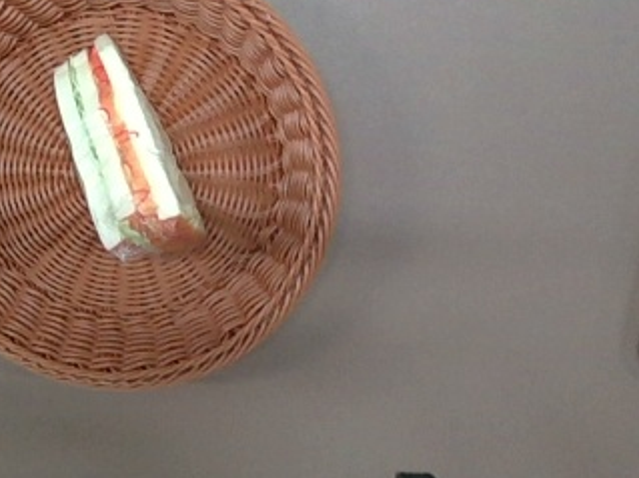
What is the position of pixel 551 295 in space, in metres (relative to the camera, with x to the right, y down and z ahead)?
(0.168, 0.041, 0.592)

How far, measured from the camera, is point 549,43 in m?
0.551

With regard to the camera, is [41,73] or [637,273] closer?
[41,73]

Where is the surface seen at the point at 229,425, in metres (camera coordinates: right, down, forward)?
(-0.070, 0.143, 0.592)

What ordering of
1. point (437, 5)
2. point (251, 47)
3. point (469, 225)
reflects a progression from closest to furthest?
1. point (251, 47)
2. point (437, 5)
3. point (469, 225)

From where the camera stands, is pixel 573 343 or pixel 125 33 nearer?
pixel 125 33

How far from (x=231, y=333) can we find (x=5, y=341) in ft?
0.505

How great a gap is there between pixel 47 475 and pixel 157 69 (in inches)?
12.86

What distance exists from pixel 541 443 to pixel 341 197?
0.249 m

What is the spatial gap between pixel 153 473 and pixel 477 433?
0.252 metres

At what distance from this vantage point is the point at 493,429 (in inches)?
24.08

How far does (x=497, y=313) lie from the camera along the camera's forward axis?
0.591m

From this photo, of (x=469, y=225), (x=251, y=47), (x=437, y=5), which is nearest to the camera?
(x=251, y=47)

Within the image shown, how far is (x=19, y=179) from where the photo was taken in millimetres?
522

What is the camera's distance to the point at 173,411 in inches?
23.06

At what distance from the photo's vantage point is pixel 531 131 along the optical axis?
564 millimetres

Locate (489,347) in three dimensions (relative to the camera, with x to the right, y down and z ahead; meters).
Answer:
(0.125, 0.081, 0.596)

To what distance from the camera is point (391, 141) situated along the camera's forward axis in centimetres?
55.6

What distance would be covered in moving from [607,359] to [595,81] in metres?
0.206

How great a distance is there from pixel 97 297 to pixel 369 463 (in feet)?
0.806

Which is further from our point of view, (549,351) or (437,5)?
(549,351)

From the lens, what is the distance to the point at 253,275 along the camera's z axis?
54.1 cm

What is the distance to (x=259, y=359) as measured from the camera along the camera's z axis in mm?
582
